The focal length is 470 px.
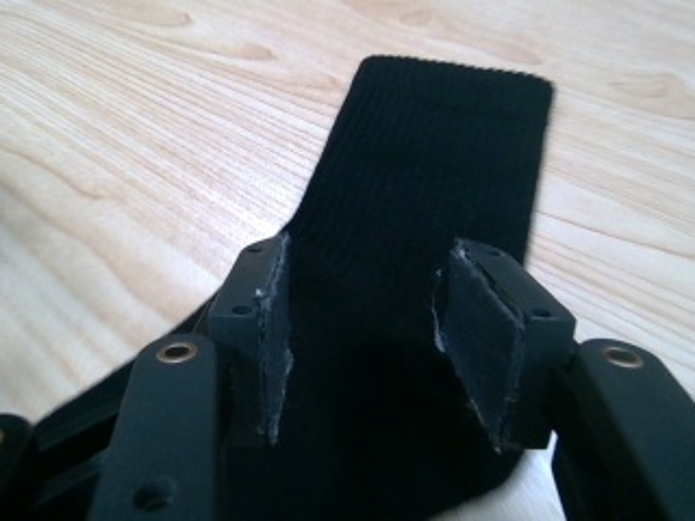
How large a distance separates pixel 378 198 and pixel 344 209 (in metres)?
0.01

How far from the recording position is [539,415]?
0.07 m

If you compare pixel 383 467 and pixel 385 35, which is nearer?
pixel 383 467

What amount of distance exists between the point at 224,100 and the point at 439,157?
0.09 meters

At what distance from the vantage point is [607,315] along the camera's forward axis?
13.8 centimetres

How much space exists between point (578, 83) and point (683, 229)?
7.2 cm

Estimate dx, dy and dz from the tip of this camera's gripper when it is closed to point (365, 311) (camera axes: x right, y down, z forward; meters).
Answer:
(0.000, 0.007, 0.010)

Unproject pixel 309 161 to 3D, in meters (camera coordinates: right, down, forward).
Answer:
(-0.014, -0.036, 0.170)

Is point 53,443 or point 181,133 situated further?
point 181,133

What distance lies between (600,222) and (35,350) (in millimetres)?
178

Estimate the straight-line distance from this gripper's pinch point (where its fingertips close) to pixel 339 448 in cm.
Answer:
4.1

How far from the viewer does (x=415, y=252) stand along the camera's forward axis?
13.9cm

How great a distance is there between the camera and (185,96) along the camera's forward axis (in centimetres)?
18.9

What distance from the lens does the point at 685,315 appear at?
137 mm

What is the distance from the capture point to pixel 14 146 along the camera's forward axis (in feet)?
0.58

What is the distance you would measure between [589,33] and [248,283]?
7.97 inches

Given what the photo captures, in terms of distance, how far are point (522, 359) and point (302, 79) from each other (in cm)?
15.7

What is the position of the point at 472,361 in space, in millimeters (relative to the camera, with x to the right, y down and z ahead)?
(23, 19, 88)

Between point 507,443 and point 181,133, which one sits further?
point 181,133

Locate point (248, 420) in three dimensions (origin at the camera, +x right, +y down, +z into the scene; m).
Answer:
(-0.016, 0.026, 0.075)

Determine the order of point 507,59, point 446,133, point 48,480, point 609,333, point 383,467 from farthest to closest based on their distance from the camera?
point 507,59, point 446,133, point 609,333, point 383,467, point 48,480

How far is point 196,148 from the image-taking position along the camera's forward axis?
6.85 inches

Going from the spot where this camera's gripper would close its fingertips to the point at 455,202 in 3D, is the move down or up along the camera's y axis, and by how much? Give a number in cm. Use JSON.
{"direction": "up", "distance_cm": 2.6}

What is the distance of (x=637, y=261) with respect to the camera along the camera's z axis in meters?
0.15

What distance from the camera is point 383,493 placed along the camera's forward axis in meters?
0.11

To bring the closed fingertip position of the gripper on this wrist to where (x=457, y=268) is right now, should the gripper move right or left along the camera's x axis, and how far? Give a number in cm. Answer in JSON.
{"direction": "right", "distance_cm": 1.8}

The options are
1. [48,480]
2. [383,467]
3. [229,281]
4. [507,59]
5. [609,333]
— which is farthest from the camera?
[507,59]
